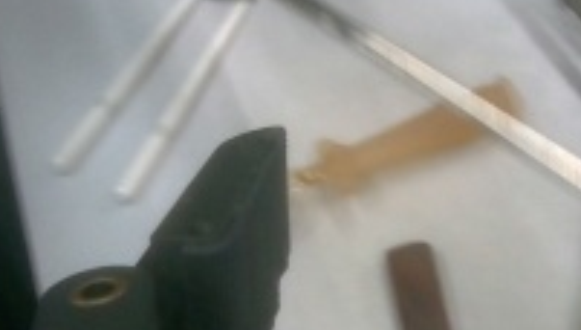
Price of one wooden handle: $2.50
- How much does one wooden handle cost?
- One wooden handle costs $2.50.
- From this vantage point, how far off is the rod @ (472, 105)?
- About 0.244 m from the camera.
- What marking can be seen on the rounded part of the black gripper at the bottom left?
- A brass-coloured ring around a hole
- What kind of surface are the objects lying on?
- A plain, whitish-grey surface
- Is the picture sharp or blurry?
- The picture is blurry, with the objects' edges looking soft and smeared.
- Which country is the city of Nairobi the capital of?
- Kenya
